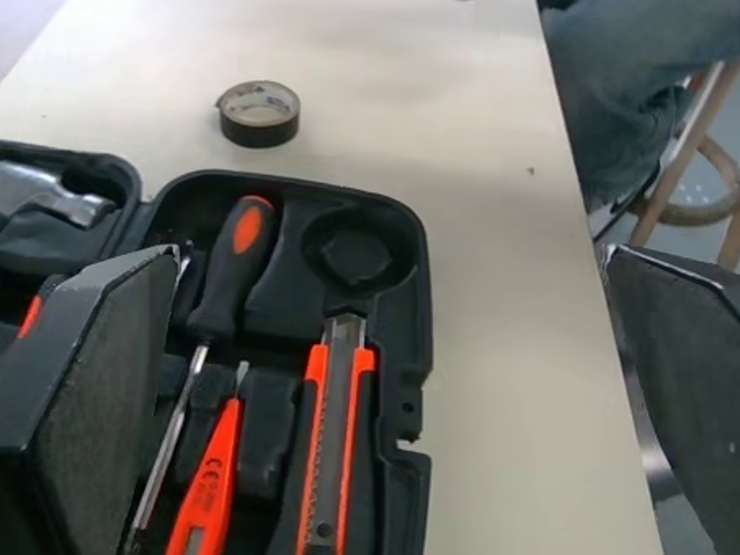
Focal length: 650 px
**The surface at column 688, row 461 is how far from the camera? [metres] Just the number.**
0.084

**Relative to the camera, is the surface at column 95, row 330 nearer than the surface at column 644, row 10? Return a boolean.**
True

**camera to the surface at column 521, row 129 distance pls
[metres] Just the number.**
0.427

**Need to know the nearer one: the surface at column 392, row 85 or the surface at column 590, row 252.**
surface at column 590, row 252

**Please estimate how far the surface at column 392, row 85 lies from the surface at column 229, row 193. [metres] Just the number.**
0.168

